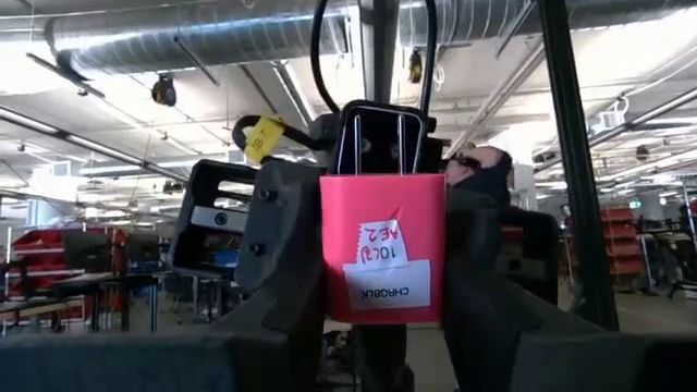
- How far away does point (389, 90) sit from the point where this was shot in feet? No need to be exact.
= 9
- how far away is point (157, 204) from the camera in this shot
Give it in feet. No need to be exact.
= 17
- Tell me the distance from the viewpoint to point (597, 135). Give it in feet. No need to be exact.
= 16
- point (40, 61) vs point (441, 309), which is further away
= point (40, 61)
- How far does point (111, 72) lie from the point of view of this shot in feet? No need to be exact.
= 9
